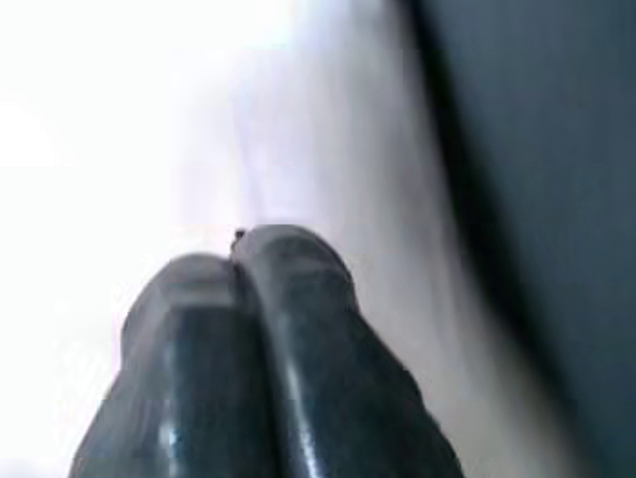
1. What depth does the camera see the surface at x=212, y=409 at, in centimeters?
About 5.9 centimeters.
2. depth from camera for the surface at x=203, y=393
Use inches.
It's 2.4 inches away.
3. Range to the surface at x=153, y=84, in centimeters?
The depth is 25.3 centimeters.
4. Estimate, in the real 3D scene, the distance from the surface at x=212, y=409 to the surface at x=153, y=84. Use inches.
They're about 8.3 inches apart.
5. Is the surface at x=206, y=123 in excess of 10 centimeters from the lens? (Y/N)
Y
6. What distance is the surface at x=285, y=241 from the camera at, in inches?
Roughly 3.3 inches from the viewpoint.
